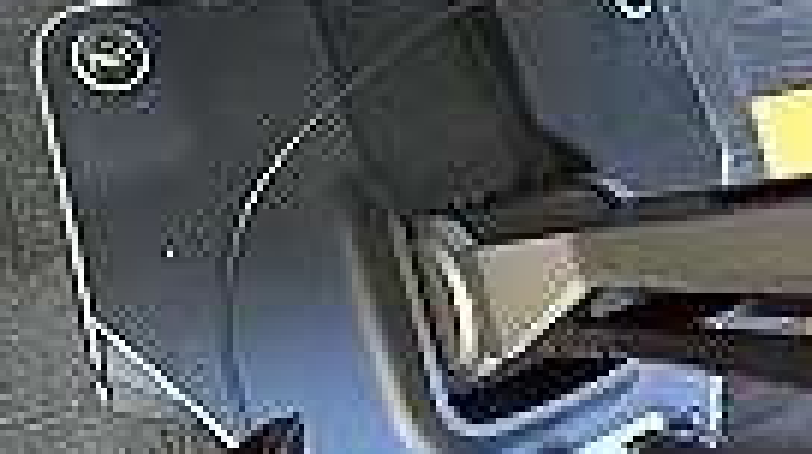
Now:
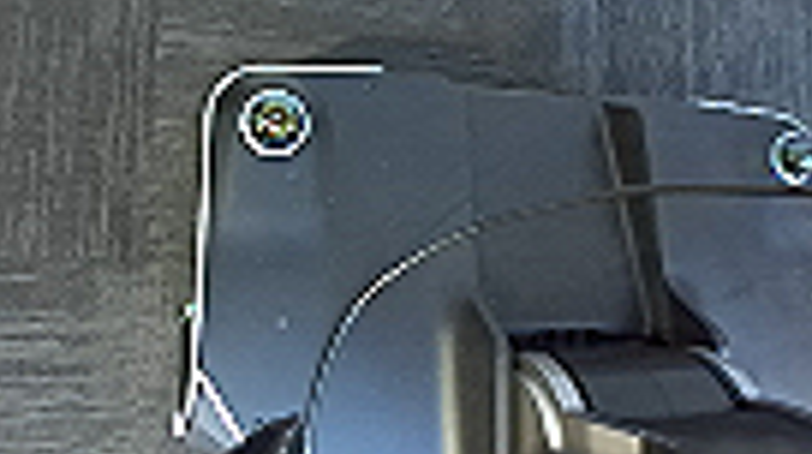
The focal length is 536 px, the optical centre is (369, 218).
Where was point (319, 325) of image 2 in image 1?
[210, 246]
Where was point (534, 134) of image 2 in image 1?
[389, 24]
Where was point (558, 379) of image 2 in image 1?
[448, 227]
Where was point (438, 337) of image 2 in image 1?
[335, 228]
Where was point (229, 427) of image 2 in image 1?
[142, 366]
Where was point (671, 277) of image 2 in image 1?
[545, 123]
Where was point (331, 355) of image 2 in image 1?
[230, 271]
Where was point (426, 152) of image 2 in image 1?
[279, 56]
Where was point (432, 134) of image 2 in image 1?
[281, 37]
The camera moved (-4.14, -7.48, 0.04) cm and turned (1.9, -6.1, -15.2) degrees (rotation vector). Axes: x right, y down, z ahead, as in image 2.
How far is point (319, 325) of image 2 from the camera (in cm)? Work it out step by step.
Same point in image 1: (210, 246)
Lens distortion: small
With the camera's turn undone = (210, 246) rotated by (-1.9, 6.1, 15.2) degrees = (266, 228)
Parallax in y = 228 - 325 = -97 px
Pixels from centre = 228 - 218 = 10 px
Depth = (focal length * move down - pixels from centre * move ahead) / parallax = (536 * (-7.48) - 10 * 0.04) / (-97) = (-4009.28 - 0.4) / (-97) = -4009.68 / (-97) = 41.3 cm
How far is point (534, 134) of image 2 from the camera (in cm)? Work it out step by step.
Same point in image 1: (389, 24)
Lens distortion: small
With the camera's turn undone = (389, 24) rotated by (-1.9, 6.1, 15.2) degrees = (494, 61)
Parallax in y = 61 - 134 = -73 px
Pixels from centre = 61 - 218 = -157 px
Depth = (focal length * move down - pixels from centre * move ahead) / parallax = (536 * (-7.48) - (-157) * 0.04) / (-73) = (-4009.28 - (-6.28)) / (-73) = -4003 / (-73) = 54.8 cm
